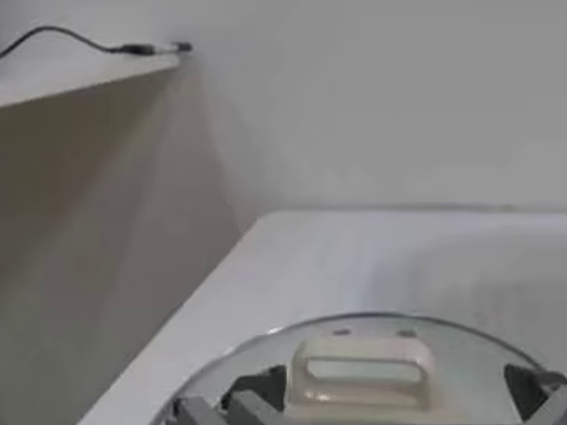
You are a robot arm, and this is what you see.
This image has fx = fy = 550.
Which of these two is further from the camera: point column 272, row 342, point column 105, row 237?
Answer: point column 105, row 237
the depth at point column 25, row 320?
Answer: around 98.5 cm
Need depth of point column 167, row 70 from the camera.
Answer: around 75.1 cm
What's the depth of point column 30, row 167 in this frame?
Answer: around 86.6 cm
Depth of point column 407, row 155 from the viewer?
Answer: around 69.7 cm
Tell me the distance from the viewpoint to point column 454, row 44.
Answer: around 63.4 cm
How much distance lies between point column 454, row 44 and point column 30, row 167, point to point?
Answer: around 62.4 cm
